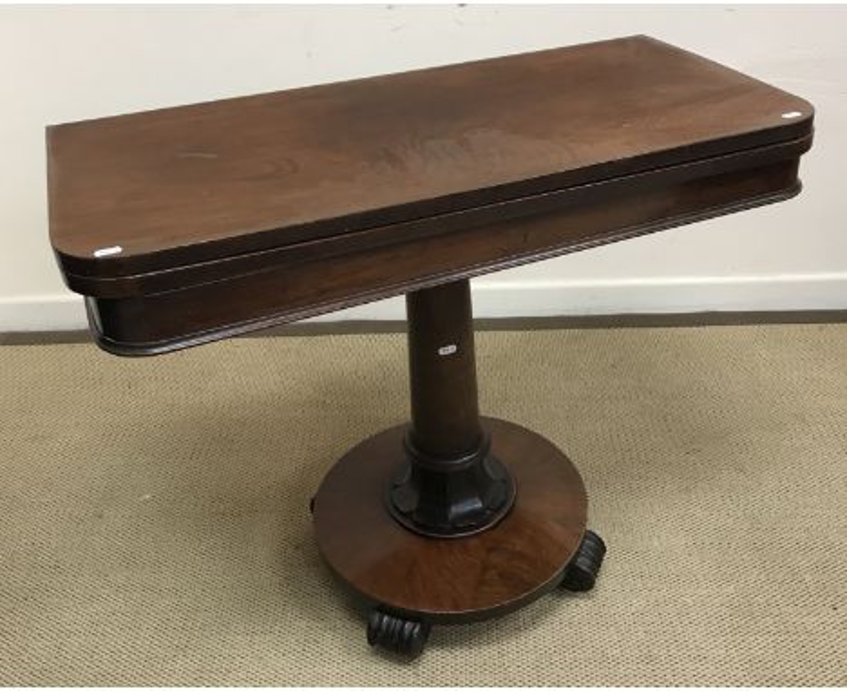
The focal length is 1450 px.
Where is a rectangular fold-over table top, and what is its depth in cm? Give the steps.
Position in the image: (390, 151)
Opposite edges: (53, 205), (802, 102)
Size in the image = sqrt((802 - 53)^2 + (205 - 102)^2) = 756 px
Physical size: about 96.2 cm
Distance = focal length * physical size / size in the image = 1450 * 96.2 / 756 = 184.5 cm
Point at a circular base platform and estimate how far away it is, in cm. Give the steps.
Position in the image: (462, 559)
Opposite edges: (317, 538), (585, 523)
Size in the image = sqrt((585 - 317)^2 + (538 - 523)^2) = 268 px
Physical size: about 40.3 cm
Distance = focal length * physical size / size in the image = 1450 * 40.3 / 268 = 218.0 cm
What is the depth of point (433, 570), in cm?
213.4
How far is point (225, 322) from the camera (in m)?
1.697
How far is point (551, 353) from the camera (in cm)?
278.6
